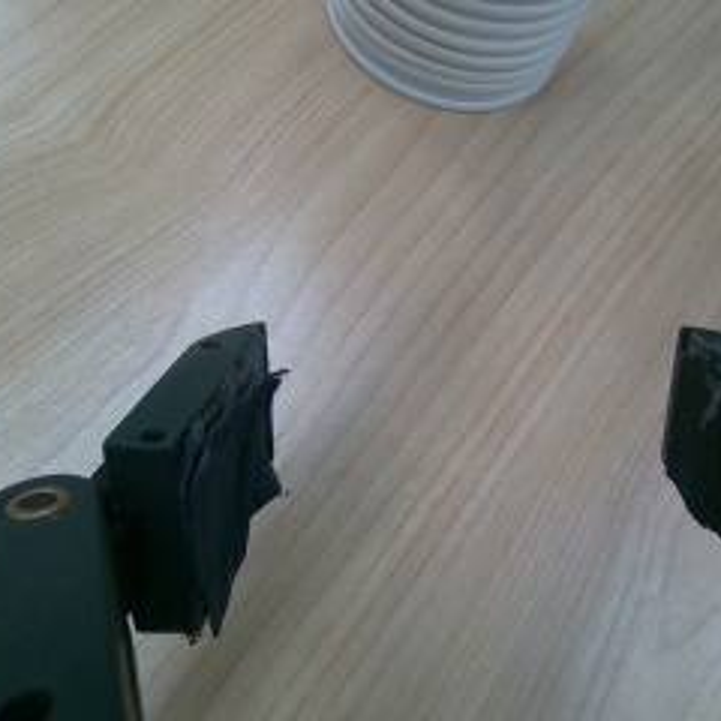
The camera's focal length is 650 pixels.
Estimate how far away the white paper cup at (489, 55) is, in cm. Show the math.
True span ≈ 5.7 cm
Endpoints: (352, 55), (563, 55)
Apparent span = 563 - 352 = 211 px
Depth = focal length * true span / apparent span = 650 * 5.7 / 211 = 17.6 cm
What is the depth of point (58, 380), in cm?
13.4
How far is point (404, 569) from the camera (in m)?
0.136
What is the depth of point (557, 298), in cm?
16.7
